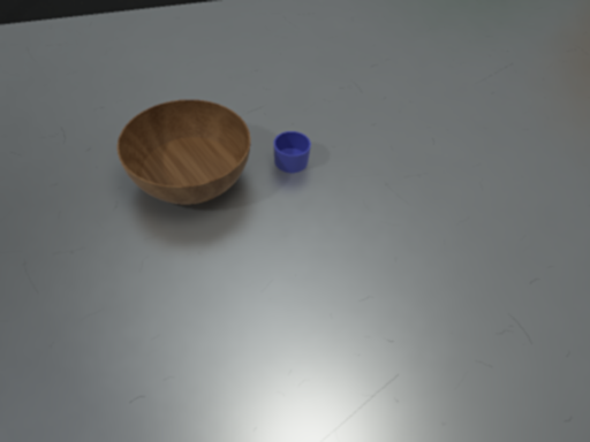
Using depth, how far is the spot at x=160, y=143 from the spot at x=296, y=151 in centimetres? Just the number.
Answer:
12.7
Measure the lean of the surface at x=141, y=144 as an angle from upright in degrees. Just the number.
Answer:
27
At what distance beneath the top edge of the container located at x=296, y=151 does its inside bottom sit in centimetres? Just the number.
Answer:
1.9
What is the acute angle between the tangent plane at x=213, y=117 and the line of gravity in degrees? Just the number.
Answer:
16
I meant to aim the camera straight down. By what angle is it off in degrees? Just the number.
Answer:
39
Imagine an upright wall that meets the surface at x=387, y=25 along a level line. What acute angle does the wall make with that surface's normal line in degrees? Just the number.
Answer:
0
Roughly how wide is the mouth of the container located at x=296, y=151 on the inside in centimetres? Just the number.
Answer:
3.1
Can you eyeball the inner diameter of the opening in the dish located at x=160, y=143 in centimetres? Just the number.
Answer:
10.8
